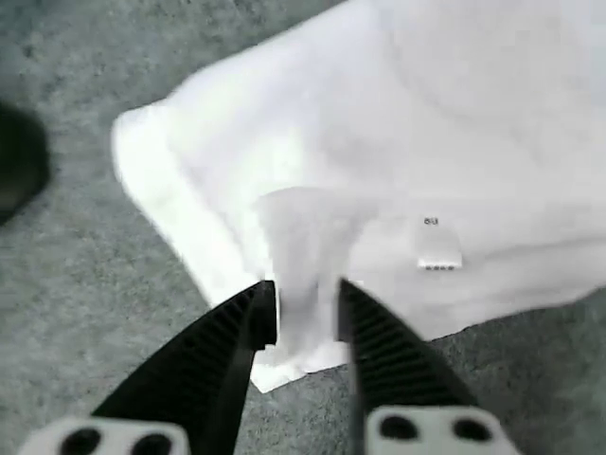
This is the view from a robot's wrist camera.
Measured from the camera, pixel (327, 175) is 6.1 inches away.
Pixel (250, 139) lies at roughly 6.0 inches from the camera.
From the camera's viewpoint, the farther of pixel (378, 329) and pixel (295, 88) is pixel (295, 88).
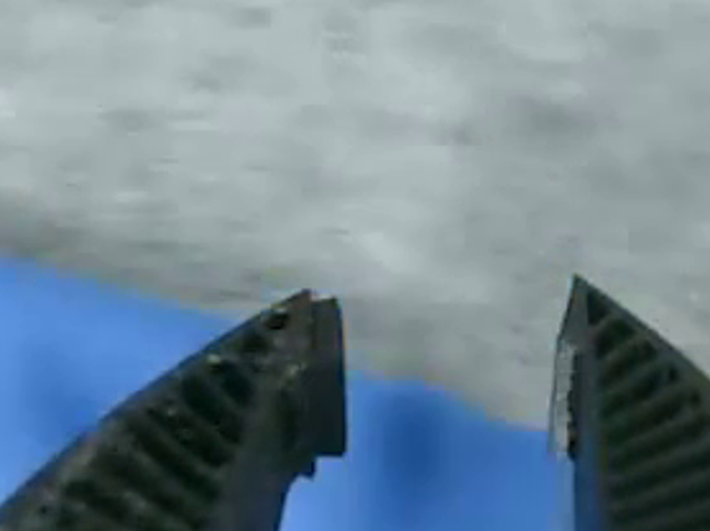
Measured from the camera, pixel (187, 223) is 6.6 inches away.
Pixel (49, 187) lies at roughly 6.6 inches from the camera.
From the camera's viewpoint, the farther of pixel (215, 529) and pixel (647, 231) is pixel (647, 231).
